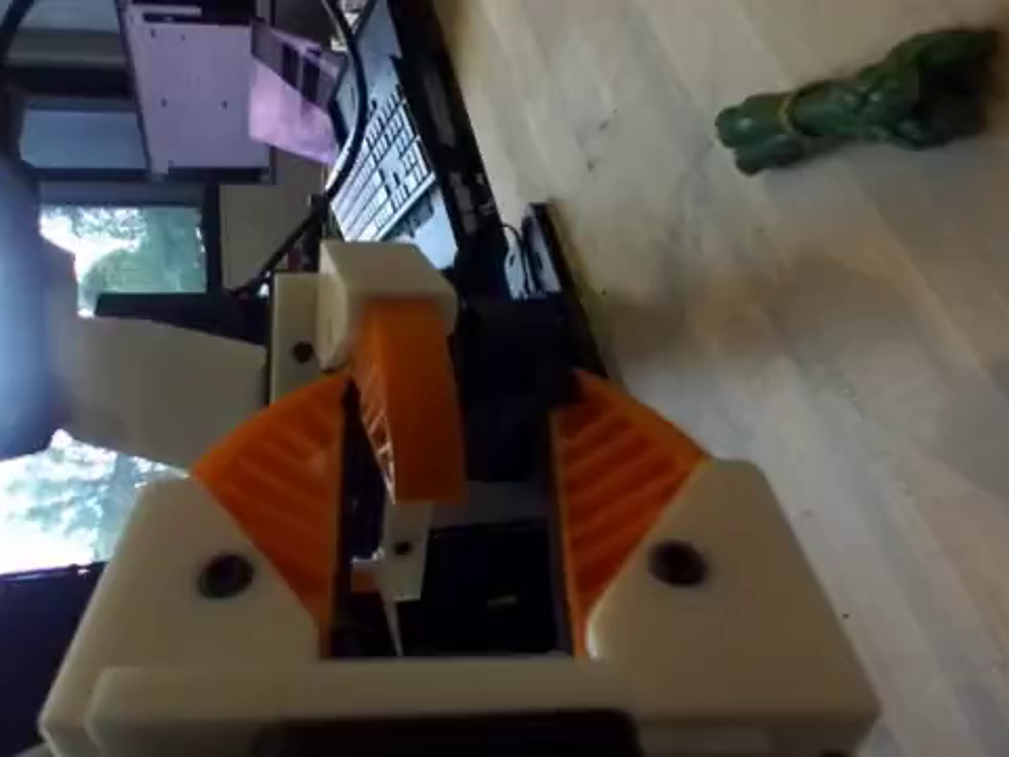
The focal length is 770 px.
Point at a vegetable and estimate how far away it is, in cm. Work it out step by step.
Location: (852, 106)
Endpoints: (730, 151), (993, 70)
Size in the image = √((993 - 730)² + (151 - 70)²) = 275 px
Physical size ≈ 9.1 cm
Depth = focal length × physical size / size in the image = 770 × 9.1 / 275 = 25.5 cm
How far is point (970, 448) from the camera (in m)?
0.23
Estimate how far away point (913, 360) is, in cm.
25.4
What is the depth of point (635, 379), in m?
0.42
